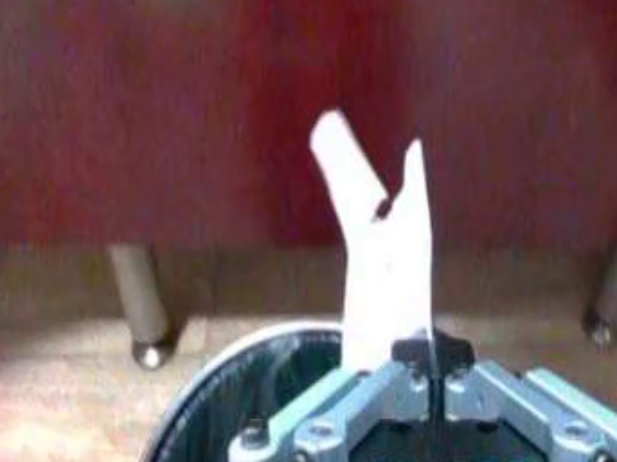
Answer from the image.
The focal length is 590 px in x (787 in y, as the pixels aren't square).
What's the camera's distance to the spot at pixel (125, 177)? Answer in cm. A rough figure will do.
57cm
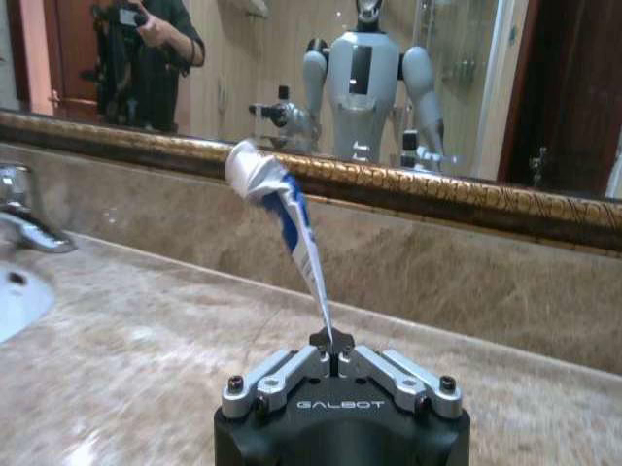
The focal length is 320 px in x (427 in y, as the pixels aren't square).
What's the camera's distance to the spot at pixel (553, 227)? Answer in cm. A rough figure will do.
42cm
